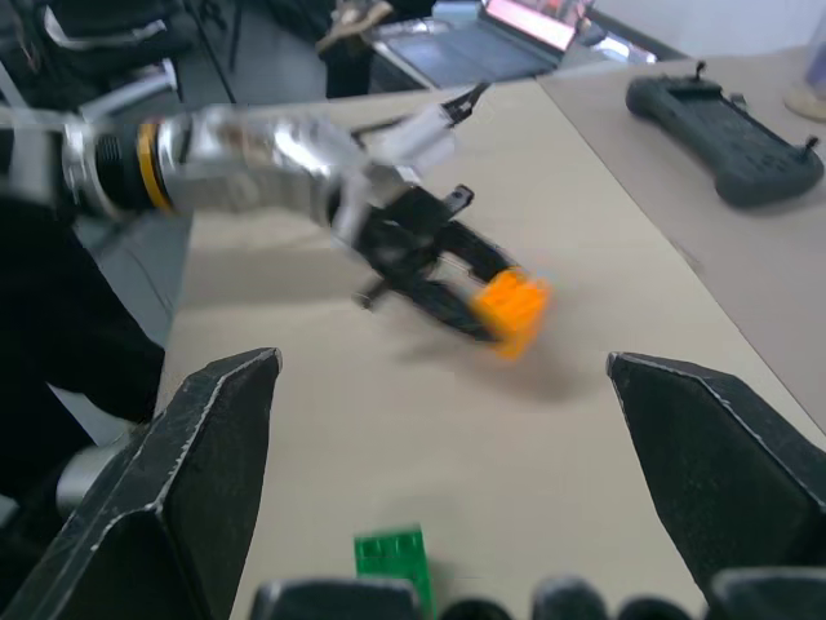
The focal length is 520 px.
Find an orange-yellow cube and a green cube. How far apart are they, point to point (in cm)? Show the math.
Orange-yellow cube: pixel (509, 300), depth ≈ 29.7 cm
Green cube: pixel (390, 558), depth ≈ 21.6 cm
Offset in the image plane ≈ 12.9 cm
Depth offset = 29.7 − 21.6 = 8.1 cm
Total distance = √(offset in the image plane² + depth offset²) = √(12.9² + 8.1²) = 15.2 cm
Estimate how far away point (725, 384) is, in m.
0.075
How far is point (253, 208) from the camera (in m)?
0.344
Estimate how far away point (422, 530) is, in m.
0.259
